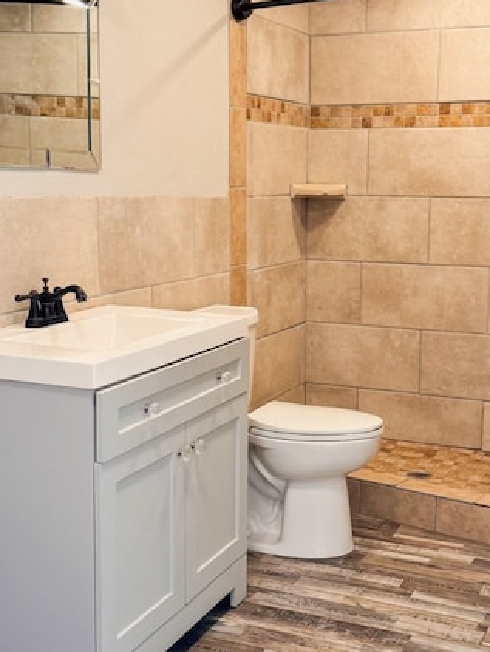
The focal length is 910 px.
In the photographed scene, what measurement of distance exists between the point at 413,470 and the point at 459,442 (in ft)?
1.43

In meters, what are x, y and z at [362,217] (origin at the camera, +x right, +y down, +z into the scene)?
(0.55, -0.51, 4.26)

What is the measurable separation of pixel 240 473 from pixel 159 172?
3.55 ft

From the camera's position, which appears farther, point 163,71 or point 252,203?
point 252,203

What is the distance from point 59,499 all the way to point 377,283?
2.40 meters

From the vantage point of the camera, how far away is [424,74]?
4052 mm

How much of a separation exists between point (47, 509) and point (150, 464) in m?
0.29

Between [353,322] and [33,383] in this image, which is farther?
[353,322]

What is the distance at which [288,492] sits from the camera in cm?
333

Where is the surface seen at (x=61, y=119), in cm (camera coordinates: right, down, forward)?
(-53, -60, 271)

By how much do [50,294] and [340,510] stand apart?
138 centimetres

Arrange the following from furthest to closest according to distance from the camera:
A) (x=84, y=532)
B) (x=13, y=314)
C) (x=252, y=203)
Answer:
1. (x=252, y=203)
2. (x=13, y=314)
3. (x=84, y=532)

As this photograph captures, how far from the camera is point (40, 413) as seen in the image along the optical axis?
2198 millimetres

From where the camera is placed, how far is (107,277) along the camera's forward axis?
2946 millimetres

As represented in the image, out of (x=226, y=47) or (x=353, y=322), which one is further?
(x=353, y=322)

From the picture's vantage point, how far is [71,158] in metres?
2.75

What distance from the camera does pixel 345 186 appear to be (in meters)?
4.21

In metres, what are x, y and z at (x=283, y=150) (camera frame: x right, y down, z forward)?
(0.18, -0.79, 4.10)

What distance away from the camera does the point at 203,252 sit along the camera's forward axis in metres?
3.47

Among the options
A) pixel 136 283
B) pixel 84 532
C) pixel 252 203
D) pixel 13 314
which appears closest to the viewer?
pixel 84 532

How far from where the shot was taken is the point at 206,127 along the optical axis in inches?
136

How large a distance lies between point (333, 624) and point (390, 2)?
2.73 metres

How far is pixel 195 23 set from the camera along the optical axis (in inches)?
132
